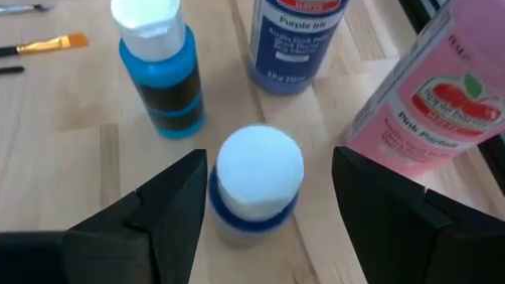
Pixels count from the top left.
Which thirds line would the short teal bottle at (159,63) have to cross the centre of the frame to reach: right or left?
Right

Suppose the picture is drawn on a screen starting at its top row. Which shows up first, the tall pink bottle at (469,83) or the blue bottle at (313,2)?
The blue bottle

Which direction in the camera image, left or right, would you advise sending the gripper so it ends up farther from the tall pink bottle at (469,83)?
Left

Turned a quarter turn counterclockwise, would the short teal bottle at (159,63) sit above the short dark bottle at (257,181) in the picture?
No

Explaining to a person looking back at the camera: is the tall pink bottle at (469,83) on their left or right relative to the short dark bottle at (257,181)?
Left

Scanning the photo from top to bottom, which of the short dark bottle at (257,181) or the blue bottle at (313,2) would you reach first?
The blue bottle

